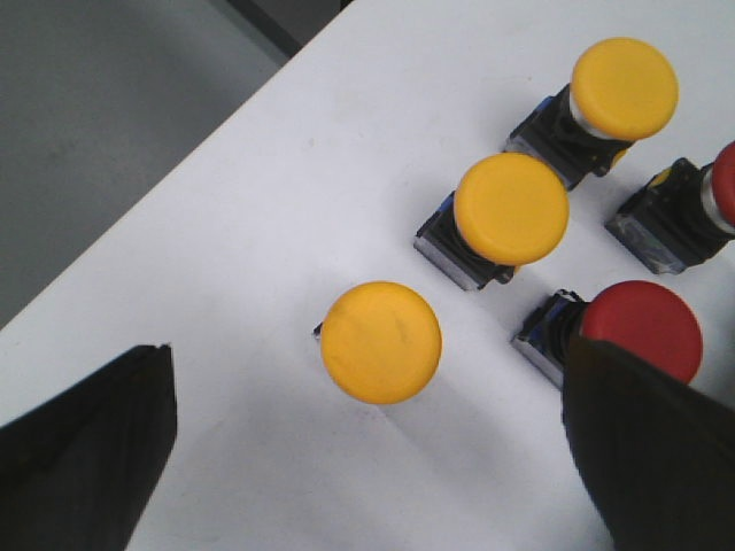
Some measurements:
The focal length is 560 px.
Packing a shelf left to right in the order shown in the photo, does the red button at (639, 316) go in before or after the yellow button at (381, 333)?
After.

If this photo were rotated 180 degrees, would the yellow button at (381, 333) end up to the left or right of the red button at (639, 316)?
Right.

